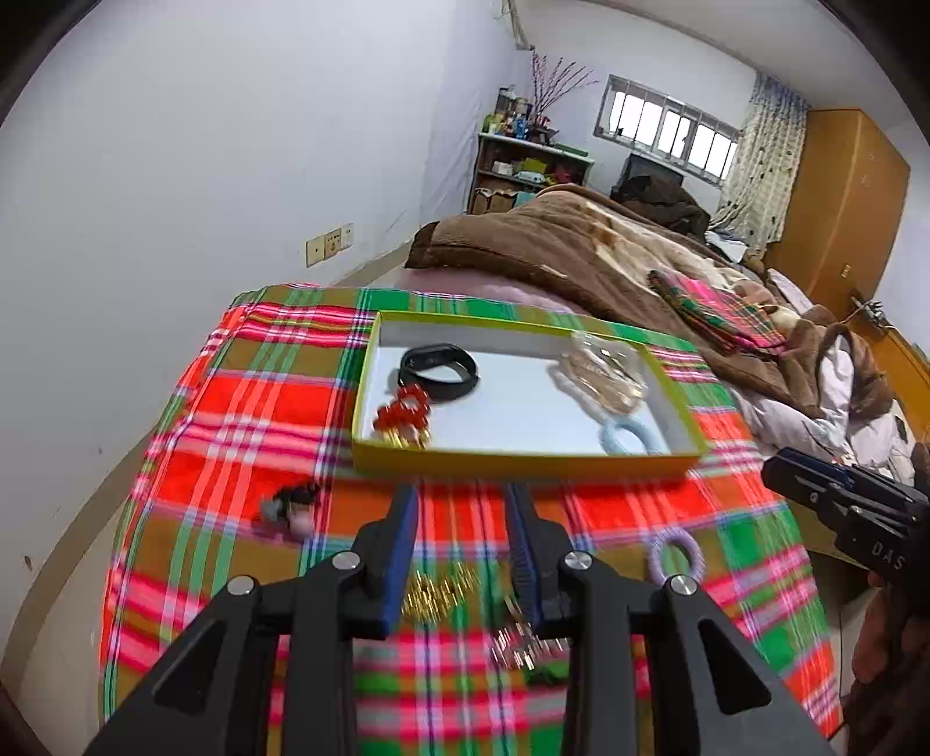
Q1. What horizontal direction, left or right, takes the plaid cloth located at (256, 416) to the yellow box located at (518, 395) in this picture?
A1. Right.

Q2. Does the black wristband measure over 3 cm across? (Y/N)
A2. Y.

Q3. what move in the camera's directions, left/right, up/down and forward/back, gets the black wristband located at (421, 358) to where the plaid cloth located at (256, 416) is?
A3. 12.0 cm left, 4.7 cm down, 6.0 cm back.

